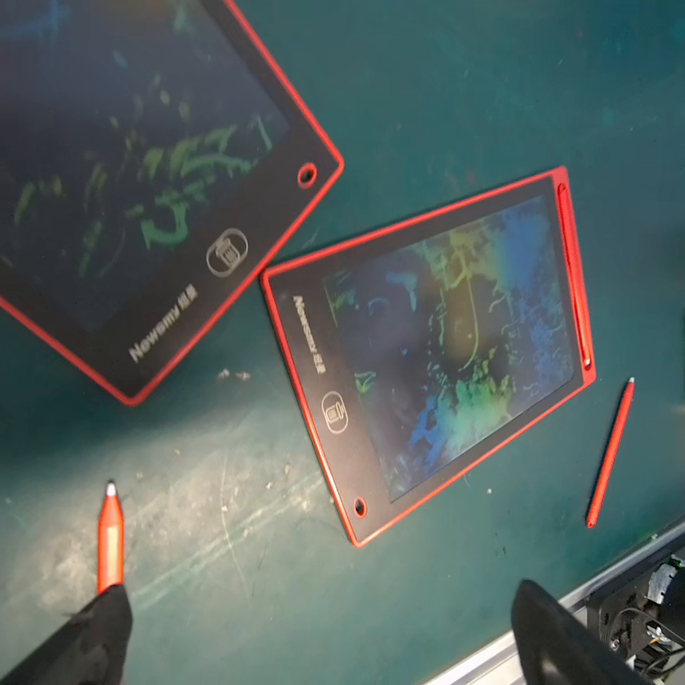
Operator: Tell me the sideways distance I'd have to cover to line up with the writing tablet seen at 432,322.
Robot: right 2.5 in
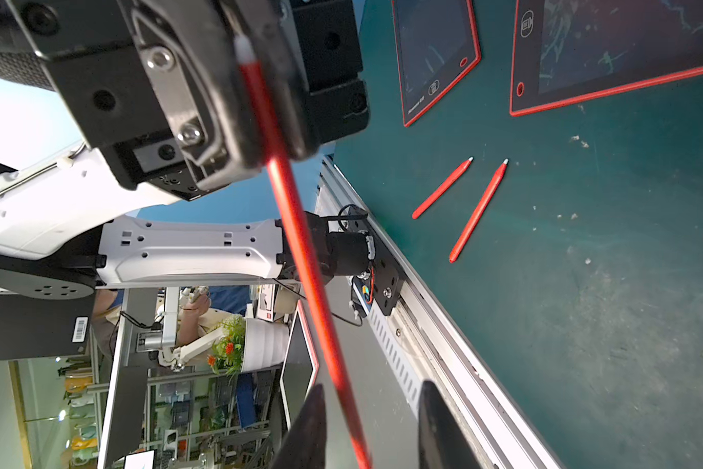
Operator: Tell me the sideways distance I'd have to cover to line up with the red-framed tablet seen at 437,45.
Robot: right 3.2 in
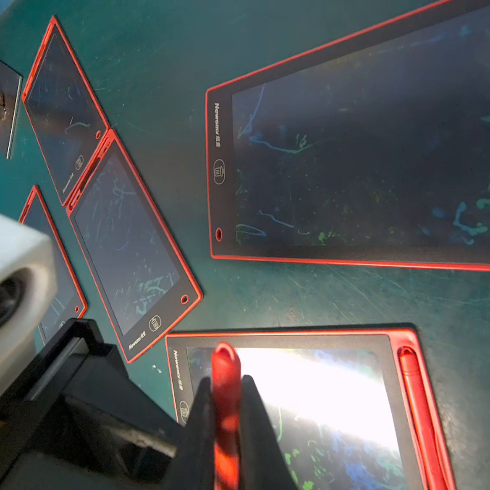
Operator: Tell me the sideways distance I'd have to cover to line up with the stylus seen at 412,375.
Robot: right 4.5 in
